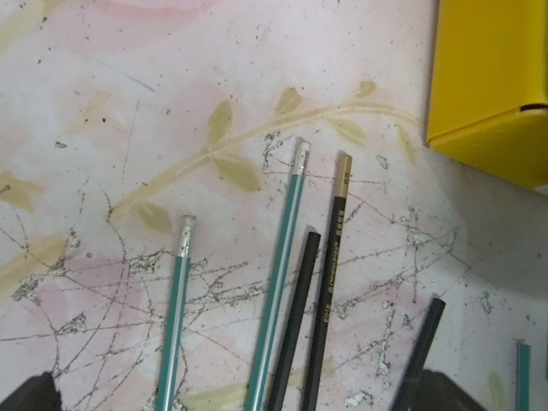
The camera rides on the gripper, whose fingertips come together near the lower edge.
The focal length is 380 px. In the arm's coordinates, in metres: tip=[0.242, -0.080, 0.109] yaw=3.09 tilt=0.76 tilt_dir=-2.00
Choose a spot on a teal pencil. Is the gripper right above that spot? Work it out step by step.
Teal pencil: at (174, 321)
Going straight down, the gripper lands at: (173, 342)
Offset right in the picture: about 0.000 m
Offset up in the picture: about 0.008 m
Picture right, in the arm's axes = (cos(yaw), sin(yaw)) = (cos(3.09), sin(3.09)) = (-0.999, 0.052)
Picture up, in the arm's axes = (-sin(yaw), cos(yaw)) = (-0.052, -0.999)
Move = offset right * picture right + offset up * picture up = 0.000 * (-0.999, 0.052) + 0.008 * (-0.052, -0.999) = (0.000, -0.008) m
New position = tip + move = (0.242, -0.080) + (0.000, -0.008) = (0.242, -0.088) m
Distance to move = sqrt(0.000^2 + (-0.008)^2) = 0.008 m
Lined up (within 0.02 m)? 0.008 < 0.02, so yes
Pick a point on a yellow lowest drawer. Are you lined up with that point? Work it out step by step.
Yellow lowest drawer: at (493, 115)
Going straight down, the gripper lands at: (173, 342)
Offset right in the picture: about 0.157 m
Offset up in the picture: about 0.105 m
Picture right, in the arm's axes = (cos(yaw), sin(yaw)) = (cos(3.09), sin(3.09)) = (-0.999, 0.052)
Picture up, in the arm's axes = (-sin(yaw), cos(yaw)) = (-0.052, -0.999)
Move = offset right * picture right + offset up * picture up = 0.157 * (-0.999, 0.052) + 0.105 * (-0.052, -0.999) = (-0.162, -0.097) m
New position = tip + move = (0.242, -0.080) + (-0.162, -0.097) = (0.080, -0.177) m
Distance to move = sqrt((-0.162)^2 + (-0.097)^2) = 0.189 m
Lined up (within 0.02 m)? 0.189 >= 0.02, so no
